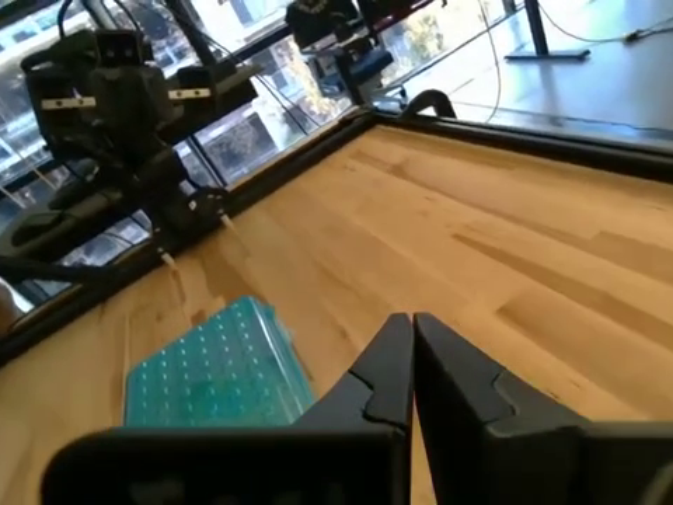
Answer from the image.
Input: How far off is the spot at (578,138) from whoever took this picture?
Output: Estimated at 17.5 inches.
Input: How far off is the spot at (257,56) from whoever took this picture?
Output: Estimated at 143.4 inches.
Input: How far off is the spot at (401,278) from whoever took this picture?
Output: Estimated at 16.8 inches.
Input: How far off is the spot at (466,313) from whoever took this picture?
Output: Estimated at 13.8 inches.
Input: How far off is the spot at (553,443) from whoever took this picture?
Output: Estimated at 1.6 inches.
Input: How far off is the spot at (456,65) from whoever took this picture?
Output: Estimated at 136.8 inches.
